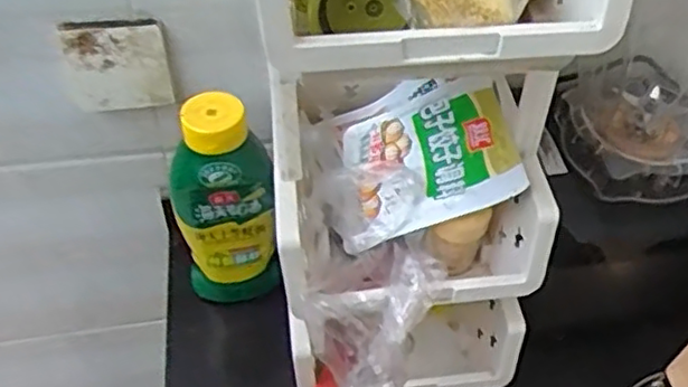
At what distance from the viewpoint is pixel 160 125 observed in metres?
0.737

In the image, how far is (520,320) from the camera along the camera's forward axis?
615 mm

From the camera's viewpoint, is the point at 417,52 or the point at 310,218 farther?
the point at 310,218

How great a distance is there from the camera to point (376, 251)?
0.568 metres

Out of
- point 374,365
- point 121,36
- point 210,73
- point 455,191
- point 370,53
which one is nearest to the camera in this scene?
point 370,53

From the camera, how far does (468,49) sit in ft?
1.228

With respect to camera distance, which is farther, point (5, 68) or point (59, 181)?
point (59, 181)

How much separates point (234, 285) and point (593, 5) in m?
0.492

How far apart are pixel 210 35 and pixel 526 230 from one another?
0.360m

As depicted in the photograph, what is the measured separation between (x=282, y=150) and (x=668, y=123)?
14.73 inches

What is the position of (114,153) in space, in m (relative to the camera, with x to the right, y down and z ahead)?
(-0.230, -0.041, 0.760)

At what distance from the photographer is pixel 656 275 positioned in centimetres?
68.3

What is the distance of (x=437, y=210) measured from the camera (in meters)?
0.550

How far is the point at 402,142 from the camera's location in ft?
1.972

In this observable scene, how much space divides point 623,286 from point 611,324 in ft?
0.167

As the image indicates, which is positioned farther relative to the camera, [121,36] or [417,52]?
[121,36]

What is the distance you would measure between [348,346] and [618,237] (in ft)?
0.995

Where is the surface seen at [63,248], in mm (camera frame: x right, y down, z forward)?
(-313, 61, 855)

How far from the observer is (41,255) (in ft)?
2.820

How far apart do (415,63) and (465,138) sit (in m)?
0.198

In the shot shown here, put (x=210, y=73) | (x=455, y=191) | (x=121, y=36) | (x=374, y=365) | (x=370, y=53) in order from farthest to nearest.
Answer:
(x=210, y=73)
(x=121, y=36)
(x=455, y=191)
(x=374, y=365)
(x=370, y=53)

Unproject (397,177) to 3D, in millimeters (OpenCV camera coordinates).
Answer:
(43, -13, 572)

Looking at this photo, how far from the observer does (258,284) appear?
760 millimetres
